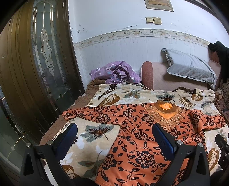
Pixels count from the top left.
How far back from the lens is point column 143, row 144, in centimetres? 31.2 centimetres
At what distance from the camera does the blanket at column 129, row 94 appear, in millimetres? 663 millimetres
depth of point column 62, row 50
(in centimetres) 80.1 centimetres
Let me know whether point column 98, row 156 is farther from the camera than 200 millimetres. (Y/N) Y
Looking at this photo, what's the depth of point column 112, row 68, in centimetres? 73.3 centimetres
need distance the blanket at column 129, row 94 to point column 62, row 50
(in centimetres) 92.6 centimetres
